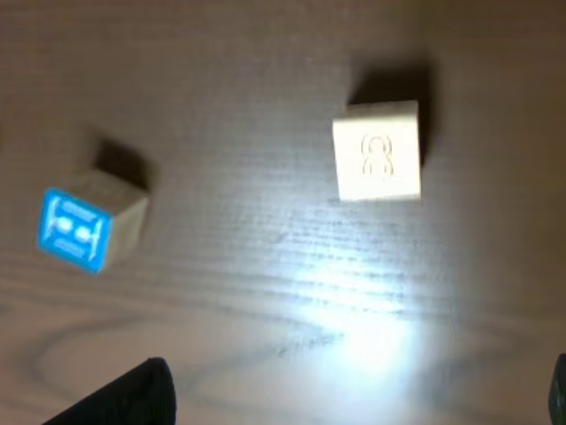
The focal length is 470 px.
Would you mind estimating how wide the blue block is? roughly 1.2 inches
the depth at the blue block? roughly 7.7 inches
